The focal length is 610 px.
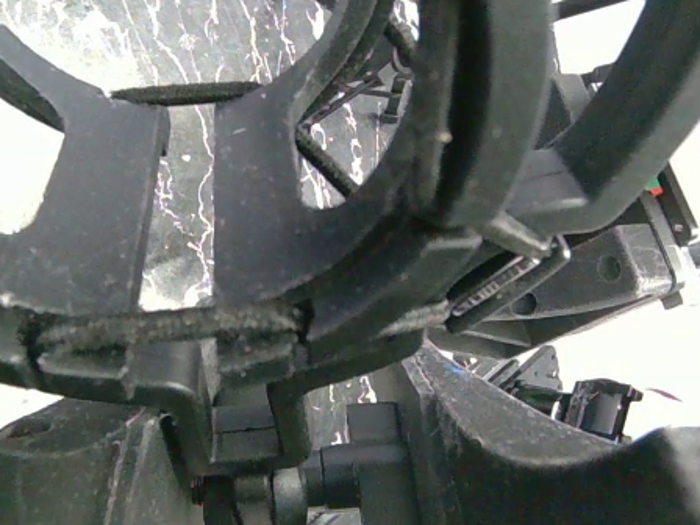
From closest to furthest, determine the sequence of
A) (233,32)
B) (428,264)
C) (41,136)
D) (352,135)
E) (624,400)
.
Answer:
(428,264) < (41,136) < (233,32) < (352,135) < (624,400)

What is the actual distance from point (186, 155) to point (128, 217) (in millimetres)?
357

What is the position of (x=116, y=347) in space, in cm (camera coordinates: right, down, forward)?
(-2.6, 0.9, 6.6)

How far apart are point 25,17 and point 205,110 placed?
0.128 meters

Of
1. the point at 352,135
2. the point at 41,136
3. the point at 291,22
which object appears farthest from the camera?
the point at 352,135

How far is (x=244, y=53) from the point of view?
1.478ft

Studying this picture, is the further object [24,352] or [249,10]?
[249,10]

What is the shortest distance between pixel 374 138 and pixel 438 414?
18.91 inches

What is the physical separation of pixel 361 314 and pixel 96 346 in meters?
0.029

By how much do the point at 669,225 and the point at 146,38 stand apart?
33.9 centimetres

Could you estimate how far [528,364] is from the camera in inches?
28.44

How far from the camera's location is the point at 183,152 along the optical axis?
0.417 metres

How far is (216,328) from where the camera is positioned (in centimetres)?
6.7

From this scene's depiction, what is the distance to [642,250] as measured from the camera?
18.7 centimetres

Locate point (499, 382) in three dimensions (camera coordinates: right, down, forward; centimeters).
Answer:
(16.1, 13.0, 68.1)

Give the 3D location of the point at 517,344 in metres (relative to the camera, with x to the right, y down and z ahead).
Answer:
(0.067, 0.033, 0.253)

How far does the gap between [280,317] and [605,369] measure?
0.902 metres

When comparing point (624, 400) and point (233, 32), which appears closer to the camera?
point (233, 32)

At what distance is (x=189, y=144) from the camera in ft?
1.379

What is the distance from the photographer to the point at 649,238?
19.0 cm

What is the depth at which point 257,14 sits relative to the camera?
1.499 feet

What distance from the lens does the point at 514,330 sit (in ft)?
0.806

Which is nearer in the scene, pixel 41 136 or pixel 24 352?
pixel 24 352
